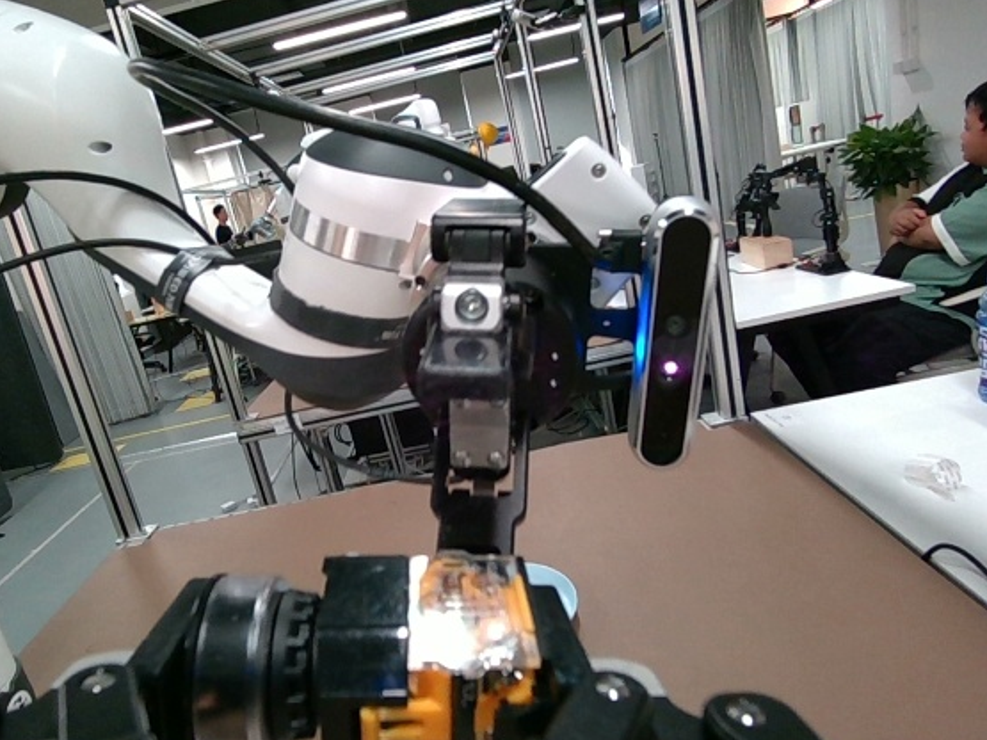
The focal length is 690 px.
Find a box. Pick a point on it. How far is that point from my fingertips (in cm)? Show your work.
Where the fingertips would meet: pixel (378, 614), depth ~ 16.4 cm
Box: pixel (765, 253), depth ~ 242.6 cm
Forward = object depth - fingertip depth = 242.6 - 16.4 = 226.2 cm
Right of the fingertips ~ 122.1 cm
Down from the fingertips ~ -45.1 cm
Straight-line distance = sqrt(forward**2 + right**2 + down**2) = sqrt(226.2**2 + 122.1**2 + (-45.1)**2) = 261.0 cm
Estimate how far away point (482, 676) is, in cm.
11.8
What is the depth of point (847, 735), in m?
0.57
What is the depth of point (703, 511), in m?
0.96
